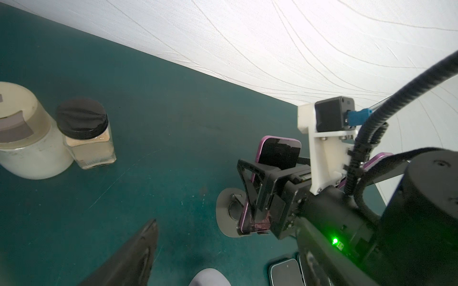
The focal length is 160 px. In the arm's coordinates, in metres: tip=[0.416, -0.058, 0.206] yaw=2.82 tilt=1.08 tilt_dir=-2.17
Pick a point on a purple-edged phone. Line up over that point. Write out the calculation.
Purple-edged phone: at (279, 150)
Spot straight below the gripper: (164, 238)
Offset right in the image ≈ 0.110 m
Offset up in the image ≈ 0.095 m
Image right, in the arm's axes = (cos(yaw), sin(yaw)) = (cos(2.82), sin(2.82)) = (-0.949, 0.316)
Image up, in the arm's axes = (-sin(yaw), cos(yaw)) = (-0.316, -0.949)
Move = offset right × image right + offset up × image up = 0.110 × (-0.949, 0.316) + 0.095 × (-0.316, -0.949) = (-0.134, -0.055) m
Goal = tip + move = (0.416, -0.058) + (-0.134, -0.055) = (0.282, -0.113) m
Length of the move = √((-0.134)² + (-0.055)²) = 0.145 m
Lined up already (within 0.02 m)? 0.145 ≥ 0.02, so no
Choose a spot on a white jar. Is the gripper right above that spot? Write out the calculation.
White jar: at (35, 157)
Spot straight below the gripper: (164, 238)
Offset right in the image ≈ -0.158 m
Offset up in the image ≈ 0.071 m
Image right, in the arm's axes = (cos(yaw), sin(yaw)) = (cos(2.82), sin(2.82)) = (-0.949, 0.316)
Image up, in the arm's axes = (-sin(yaw), cos(yaw)) = (-0.316, -0.949)
Move = offset right × image right + offset up × image up = -0.158 × (-0.949, 0.316) + 0.071 × (-0.316, -0.949) = (0.128, -0.117) m
Goal = tip + move = (0.416, -0.058) + (0.128, -0.117) = (0.544, -0.175) m
Length of the move = √(0.128² + (-0.117)²) = 0.173 m
Lined up (within 0.02 m)? 0.173 ≥ 0.02, so no
